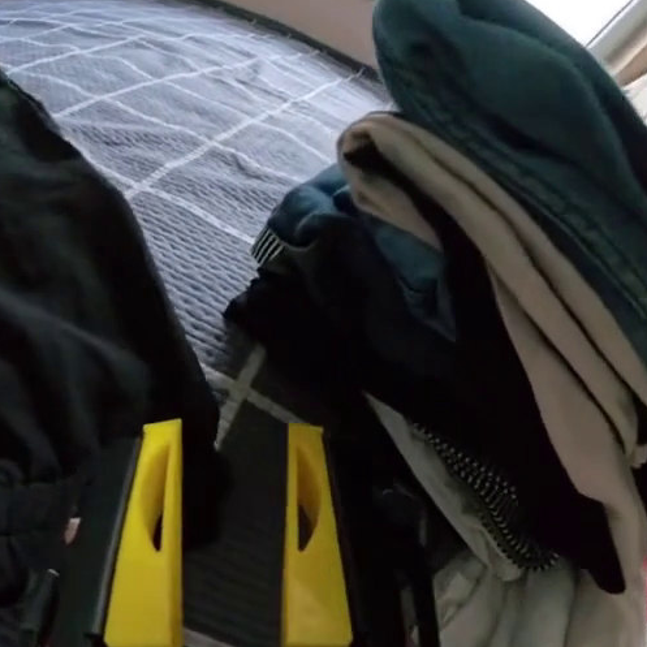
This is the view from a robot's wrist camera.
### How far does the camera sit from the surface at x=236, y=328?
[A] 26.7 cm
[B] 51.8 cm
[A]

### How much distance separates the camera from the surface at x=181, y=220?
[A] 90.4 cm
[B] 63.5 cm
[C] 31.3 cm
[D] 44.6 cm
[C]

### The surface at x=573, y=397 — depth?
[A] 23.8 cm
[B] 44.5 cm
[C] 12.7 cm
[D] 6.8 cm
[C]

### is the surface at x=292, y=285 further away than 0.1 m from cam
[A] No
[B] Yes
[B]

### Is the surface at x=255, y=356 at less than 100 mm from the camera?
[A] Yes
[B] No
[B]

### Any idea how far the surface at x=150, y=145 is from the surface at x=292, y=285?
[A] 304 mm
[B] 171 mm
[A]

